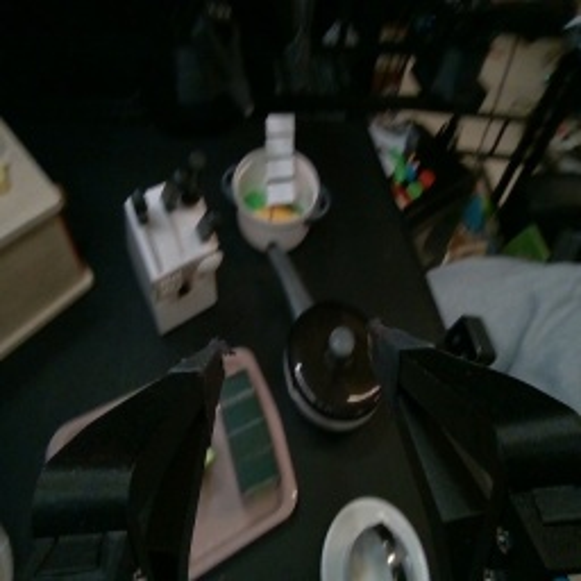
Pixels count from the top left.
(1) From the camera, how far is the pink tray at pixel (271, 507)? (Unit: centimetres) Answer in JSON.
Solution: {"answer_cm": 37.0}
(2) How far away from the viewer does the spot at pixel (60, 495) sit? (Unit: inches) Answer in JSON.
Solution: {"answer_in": 2.7}
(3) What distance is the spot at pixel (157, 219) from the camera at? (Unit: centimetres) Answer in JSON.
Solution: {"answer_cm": 37.7}
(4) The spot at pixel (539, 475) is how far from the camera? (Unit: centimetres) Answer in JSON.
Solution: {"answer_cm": 7.1}
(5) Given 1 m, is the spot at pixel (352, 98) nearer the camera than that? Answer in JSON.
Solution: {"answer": true}
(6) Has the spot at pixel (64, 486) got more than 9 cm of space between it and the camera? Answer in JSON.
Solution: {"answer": false}
